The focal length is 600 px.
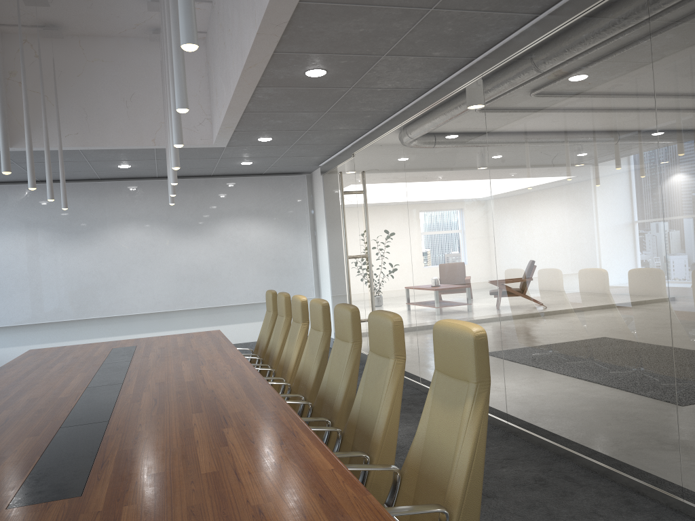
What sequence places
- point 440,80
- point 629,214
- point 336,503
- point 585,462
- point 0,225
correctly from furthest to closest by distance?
point 0,225 → point 440,80 → point 585,462 → point 629,214 → point 336,503

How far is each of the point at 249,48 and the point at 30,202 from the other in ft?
24.5

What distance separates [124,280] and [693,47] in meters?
9.88

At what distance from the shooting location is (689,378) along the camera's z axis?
362cm

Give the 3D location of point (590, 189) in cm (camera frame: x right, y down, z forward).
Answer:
(175, -51, 433)

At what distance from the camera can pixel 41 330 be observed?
10.8m

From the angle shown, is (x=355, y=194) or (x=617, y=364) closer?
(x=617, y=364)

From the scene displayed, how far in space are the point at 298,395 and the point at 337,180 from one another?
6139 mm

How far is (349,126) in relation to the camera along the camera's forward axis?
815 centimetres

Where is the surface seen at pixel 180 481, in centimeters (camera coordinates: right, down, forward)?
(-67, 89, 242)

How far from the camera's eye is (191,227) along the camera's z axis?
11.4 m

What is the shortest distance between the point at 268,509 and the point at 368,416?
152 cm

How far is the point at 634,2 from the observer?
12.5 feet

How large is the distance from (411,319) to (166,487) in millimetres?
5543

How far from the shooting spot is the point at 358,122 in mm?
7940

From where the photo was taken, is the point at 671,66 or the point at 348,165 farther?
the point at 348,165

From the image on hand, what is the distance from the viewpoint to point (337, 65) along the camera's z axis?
217 inches

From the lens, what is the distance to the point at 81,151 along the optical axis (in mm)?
8489

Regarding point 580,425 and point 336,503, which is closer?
point 336,503

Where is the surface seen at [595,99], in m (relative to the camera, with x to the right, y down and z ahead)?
(1.74, -1.13, 4.21)

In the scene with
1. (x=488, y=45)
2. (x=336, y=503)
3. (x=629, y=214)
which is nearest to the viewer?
(x=336, y=503)

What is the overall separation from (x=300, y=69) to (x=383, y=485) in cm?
381

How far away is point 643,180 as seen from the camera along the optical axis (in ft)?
12.6
